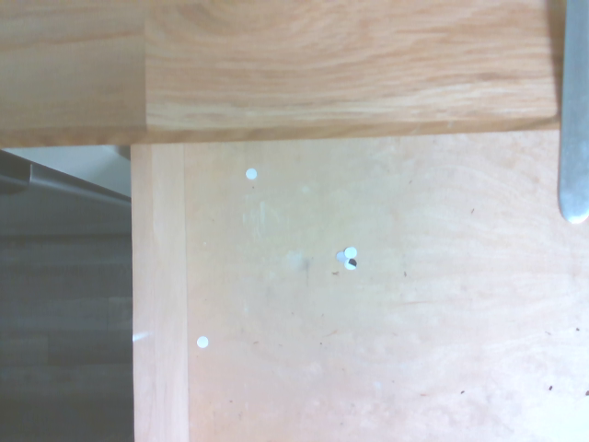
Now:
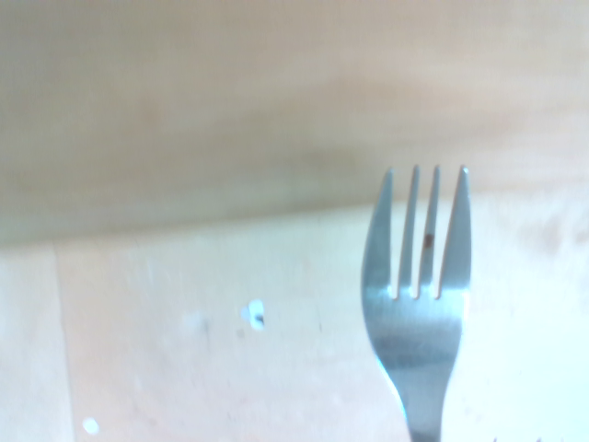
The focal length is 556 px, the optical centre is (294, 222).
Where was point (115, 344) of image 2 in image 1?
[228, 274]
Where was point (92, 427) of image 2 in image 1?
[203, 343]
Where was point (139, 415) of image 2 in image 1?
[244, 336]
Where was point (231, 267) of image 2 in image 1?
[331, 216]
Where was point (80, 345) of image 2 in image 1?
[199, 272]
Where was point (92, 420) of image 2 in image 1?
[204, 337]
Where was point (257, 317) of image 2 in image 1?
[351, 261]
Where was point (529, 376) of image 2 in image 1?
[585, 330]
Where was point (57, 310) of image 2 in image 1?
[182, 240]
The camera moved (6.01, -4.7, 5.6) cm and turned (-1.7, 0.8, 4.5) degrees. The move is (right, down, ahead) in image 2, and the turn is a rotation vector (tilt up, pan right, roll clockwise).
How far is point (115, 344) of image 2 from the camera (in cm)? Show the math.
In image 1: (228, 274)
Lens distortion: small
Without the rotation = (228, 274) rotated by (1.7, -0.8, -4.5) degrees = (224, 263)
Parallax in x = 224 - 115 = 109 px
Pixels from centre = 224 - 294 = -70 px
Depth = (focal length * move right - pixels from centre * move ahead) / parallax = (556 * 6.01 - (-70) * 5.6) / 109 = (3341.56 - (-392)) / 109 = 3733.56 / 109 = 34.3 cm
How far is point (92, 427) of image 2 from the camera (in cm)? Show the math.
In image 1: (203, 343)
Lens distortion: small
Without the rotation = (203, 343) rotated by (1.7, -0.8, -4.5) degrees = (205, 333)
Parallax in x = 205 - 92 = 113 px
Pixels from centre = 205 - 294 = -89 px
Depth = (focal length * move right - pixels from centre * move ahead) / parallax = (556 * 6.01 - (-89) * 5.6) / 113 = (3341.56 - (-498.4)) / 113 = 3839.96 / 113 = 34.0 cm
